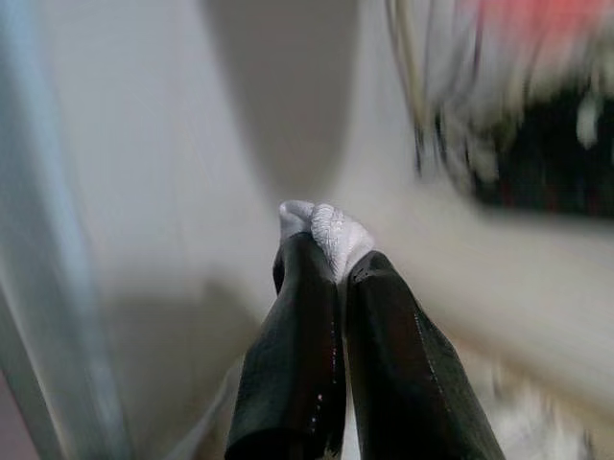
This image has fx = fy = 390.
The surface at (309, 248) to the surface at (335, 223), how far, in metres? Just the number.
0.013
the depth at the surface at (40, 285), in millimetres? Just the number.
169
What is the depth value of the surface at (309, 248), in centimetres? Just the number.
8.5
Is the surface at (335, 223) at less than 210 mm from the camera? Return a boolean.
True
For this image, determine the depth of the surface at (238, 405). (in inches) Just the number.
2.4
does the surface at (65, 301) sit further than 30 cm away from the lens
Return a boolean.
False
